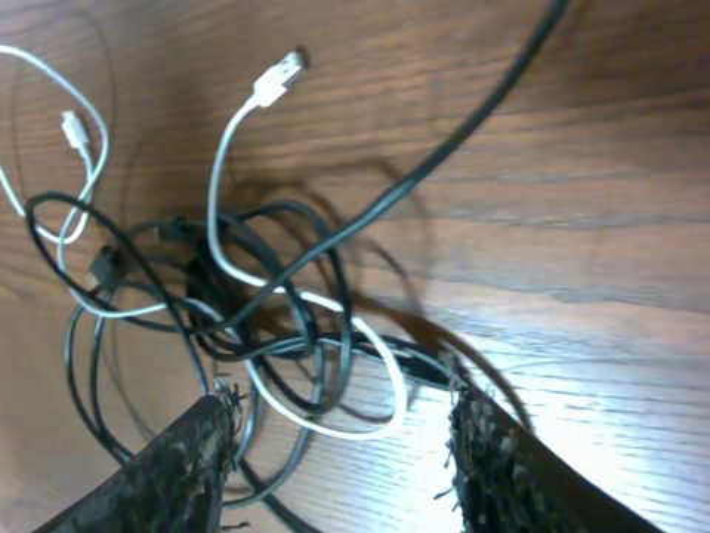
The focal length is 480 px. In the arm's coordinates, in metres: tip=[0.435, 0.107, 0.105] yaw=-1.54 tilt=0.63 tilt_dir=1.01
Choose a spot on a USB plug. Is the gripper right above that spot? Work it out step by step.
USB plug: pixel (287, 71)
Spot straight below the gripper: (474, 329)
Gap right in the image ≈ -0.084 m
Gap up in the image ≈ 0.110 m
Image right, in the arm's axes = (cos(yaw), sin(yaw)) = (cos(-1.54), sin(-1.54)) = (0.031, -1.000)
Image up, in the arm's axes = (-sin(yaw), cos(yaw)) = (1.000, 0.031)
Move = gap right * image right + gap up * image up = -0.084 * (0.031, -1.000) + 0.110 * (1.000, 0.031) = (0.107, 0.087) m
Goal = tip + move = (0.435, 0.107) + (0.107, 0.087) = (0.542, 0.194) m
Distance to move = sqrt(0.107^2 + 0.087^2) = 0.138 m
Lined up (within 0.02 m)? 0.138 >= 0.02, so no
